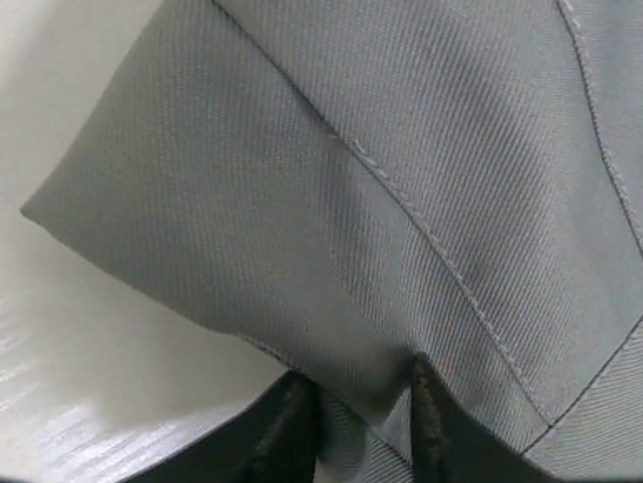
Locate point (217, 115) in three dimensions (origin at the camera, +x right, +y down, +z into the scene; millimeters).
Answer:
(-18, -22, 122)

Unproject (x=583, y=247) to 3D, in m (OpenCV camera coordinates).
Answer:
(0.065, 0.001, 0.157)

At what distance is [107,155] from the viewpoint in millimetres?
116

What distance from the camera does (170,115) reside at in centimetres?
11.8

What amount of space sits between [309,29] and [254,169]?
1.08 inches

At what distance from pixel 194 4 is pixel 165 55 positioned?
0.033 feet

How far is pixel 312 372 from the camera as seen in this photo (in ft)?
0.425

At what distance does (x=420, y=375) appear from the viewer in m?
0.122

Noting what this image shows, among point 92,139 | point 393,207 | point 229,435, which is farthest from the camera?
point 393,207

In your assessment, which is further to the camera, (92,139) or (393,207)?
(393,207)

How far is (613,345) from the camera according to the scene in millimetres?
172

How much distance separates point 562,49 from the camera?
141mm

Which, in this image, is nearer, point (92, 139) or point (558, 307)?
point (92, 139)

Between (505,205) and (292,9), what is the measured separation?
61mm

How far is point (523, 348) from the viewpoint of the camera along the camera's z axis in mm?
153

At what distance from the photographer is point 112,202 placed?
118 mm

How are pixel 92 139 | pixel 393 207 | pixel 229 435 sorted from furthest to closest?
pixel 393 207
pixel 92 139
pixel 229 435

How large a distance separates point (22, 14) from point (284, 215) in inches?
2.13

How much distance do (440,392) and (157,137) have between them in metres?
0.066

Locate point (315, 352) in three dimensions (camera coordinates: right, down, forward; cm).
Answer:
(-0.1, 2.3, 13.6)

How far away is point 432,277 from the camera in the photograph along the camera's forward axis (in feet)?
0.468

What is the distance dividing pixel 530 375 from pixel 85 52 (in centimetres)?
11.9
